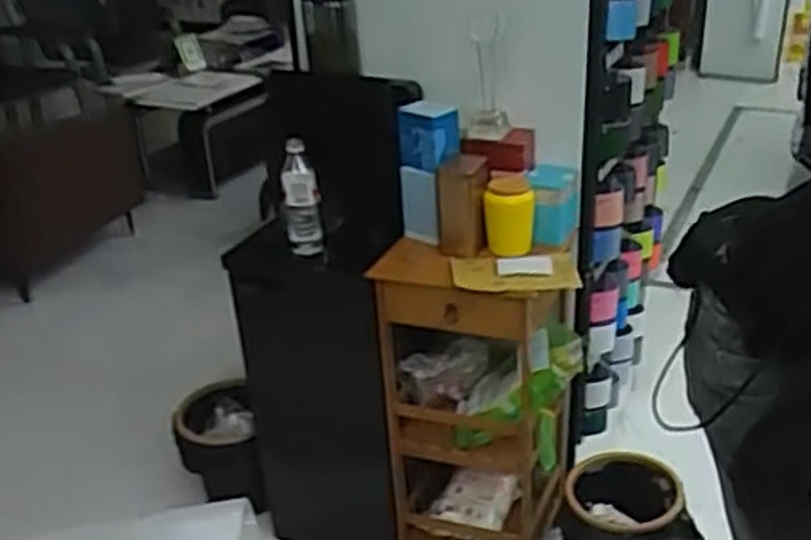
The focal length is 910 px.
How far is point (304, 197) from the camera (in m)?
1.647
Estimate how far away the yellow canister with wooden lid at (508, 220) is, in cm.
168.6
